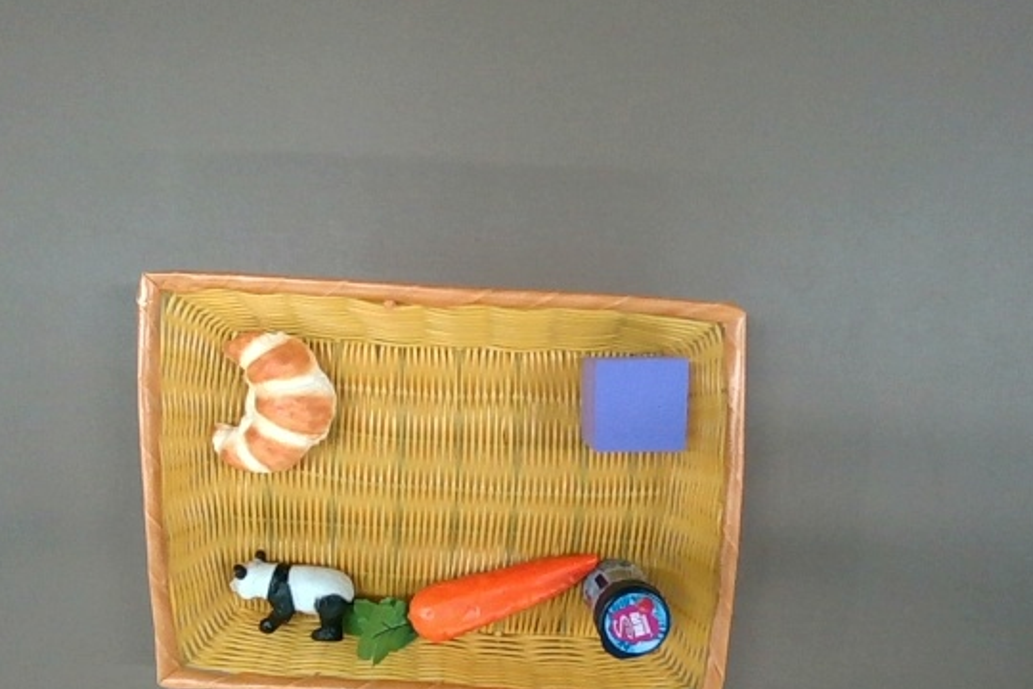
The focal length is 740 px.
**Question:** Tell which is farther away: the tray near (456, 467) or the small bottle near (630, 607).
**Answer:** The tray

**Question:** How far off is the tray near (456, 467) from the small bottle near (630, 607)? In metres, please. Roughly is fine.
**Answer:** 0.16 m

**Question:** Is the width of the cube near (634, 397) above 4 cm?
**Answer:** Yes

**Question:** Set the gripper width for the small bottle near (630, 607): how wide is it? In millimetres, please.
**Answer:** 44 mm

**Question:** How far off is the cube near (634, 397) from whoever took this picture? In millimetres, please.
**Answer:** 481 mm

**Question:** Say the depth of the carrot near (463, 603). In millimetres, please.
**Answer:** 533 mm

